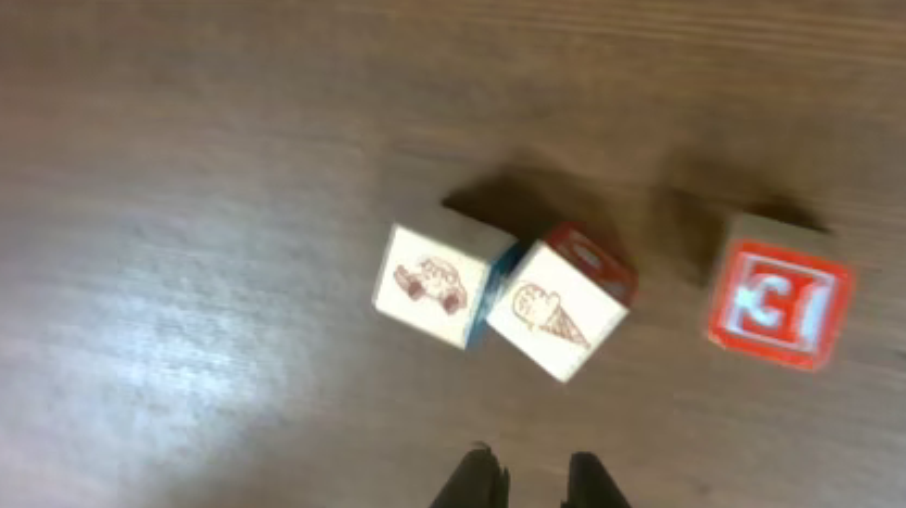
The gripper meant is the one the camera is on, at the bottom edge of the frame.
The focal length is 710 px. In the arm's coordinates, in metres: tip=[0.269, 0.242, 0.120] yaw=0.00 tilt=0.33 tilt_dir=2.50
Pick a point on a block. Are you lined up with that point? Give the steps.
Block: at (783, 285)
Spot straight below the gripper: (642, 245)
Offset right in the image ≈ 0.039 m
Offset up in the image ≈ 0.001 m
Image right, in the arm's axes = (cos(yaw), sin(yaw)) = (cos(0.00), sin(0.00)) = (1.000, 0.000)
Image up, in the arm's axes = (-sin(yaw), cos(yaw)) = (0.000, 1.000)
Move = offset right · image right + offset up · image up = 0.039 · (1.000, 0.000) + 0.001 · (0.000, 1.000) = (0.039, 0.001) m
Target = tip + move = (0.269, 0.242) + (0.039, 0.001) = (0.308, 0.243) m
Length of the move = √(0.039² + 0.001²) = 0.039 m
Lined up (within 0.02 m)? 0.039 ≥ 0.02, so no
